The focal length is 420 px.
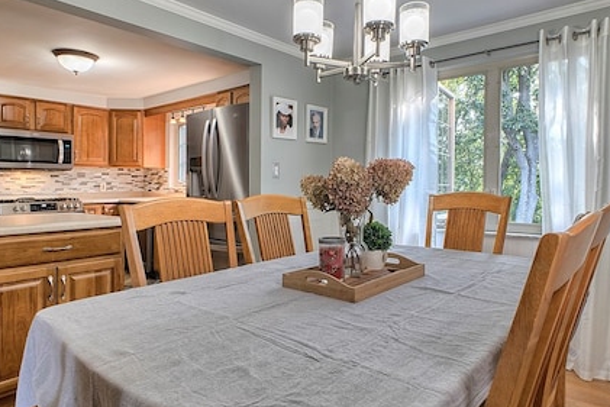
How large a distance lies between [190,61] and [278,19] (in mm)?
1263

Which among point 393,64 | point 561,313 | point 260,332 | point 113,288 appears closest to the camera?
point 561,313

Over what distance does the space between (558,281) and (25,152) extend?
547 centimetres

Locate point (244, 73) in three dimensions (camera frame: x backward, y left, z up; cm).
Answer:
(-400, 56, 124)

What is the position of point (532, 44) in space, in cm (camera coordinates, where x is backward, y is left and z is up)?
(-275, -155, 108)

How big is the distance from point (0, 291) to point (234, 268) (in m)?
1.23

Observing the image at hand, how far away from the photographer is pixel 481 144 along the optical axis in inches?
122

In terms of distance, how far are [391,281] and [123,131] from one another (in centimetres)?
510

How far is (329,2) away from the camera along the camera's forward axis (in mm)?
2609

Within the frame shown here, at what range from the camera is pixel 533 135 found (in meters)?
2.84

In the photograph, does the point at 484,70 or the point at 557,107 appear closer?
the point at 557,107

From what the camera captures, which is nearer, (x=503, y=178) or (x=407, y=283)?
(x=407, y=283)

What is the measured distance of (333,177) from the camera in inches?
52.7

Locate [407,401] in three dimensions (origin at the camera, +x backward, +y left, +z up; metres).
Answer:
(-0.64, -0.16, -0.31)

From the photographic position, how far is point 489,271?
5.06 feet

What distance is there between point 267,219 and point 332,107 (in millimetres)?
2123

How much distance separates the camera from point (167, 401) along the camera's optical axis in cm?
66

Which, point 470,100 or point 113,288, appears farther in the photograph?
point 470,100

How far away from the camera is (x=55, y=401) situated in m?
0.89

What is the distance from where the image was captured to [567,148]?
254cm

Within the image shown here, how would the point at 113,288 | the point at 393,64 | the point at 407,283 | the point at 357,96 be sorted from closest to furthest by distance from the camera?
the point at 407,283 → the point at 393,64 → the point at 113,288 → the point at 357,96

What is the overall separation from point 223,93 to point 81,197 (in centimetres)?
262

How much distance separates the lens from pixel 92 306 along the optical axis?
1142 mm
